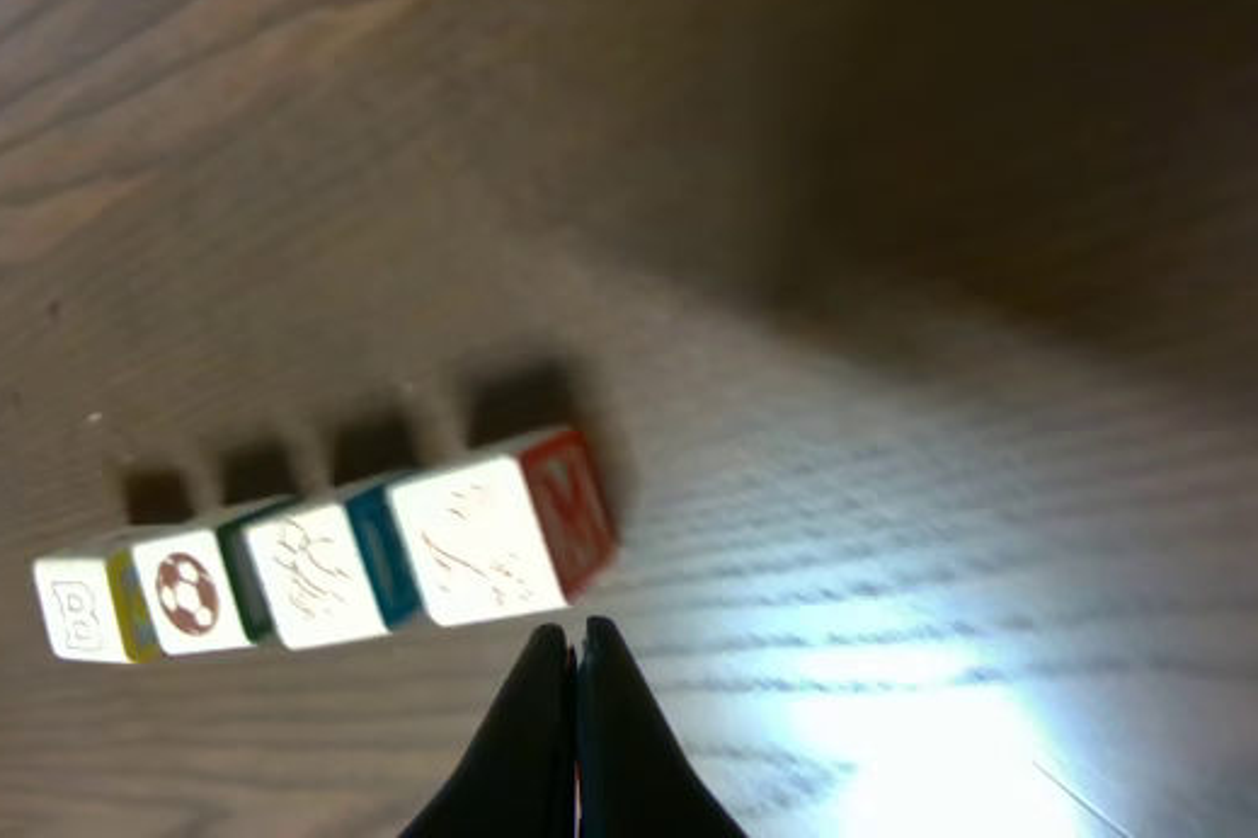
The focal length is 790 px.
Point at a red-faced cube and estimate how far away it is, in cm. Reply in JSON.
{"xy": [500, 514], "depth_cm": 14.5}
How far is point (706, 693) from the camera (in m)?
0.166
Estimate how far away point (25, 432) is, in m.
0.251
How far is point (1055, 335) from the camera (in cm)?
13.0
